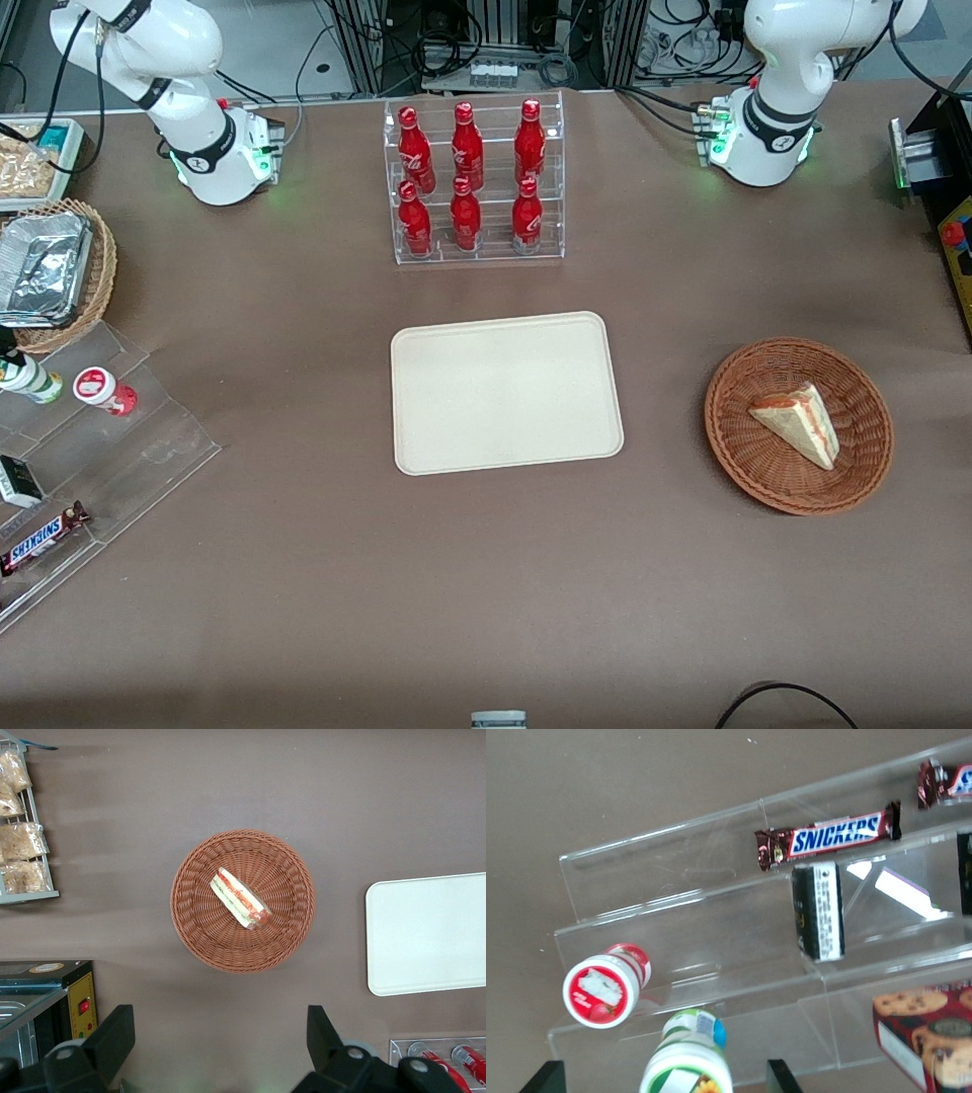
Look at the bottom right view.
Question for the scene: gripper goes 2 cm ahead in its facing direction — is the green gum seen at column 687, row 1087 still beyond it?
yep
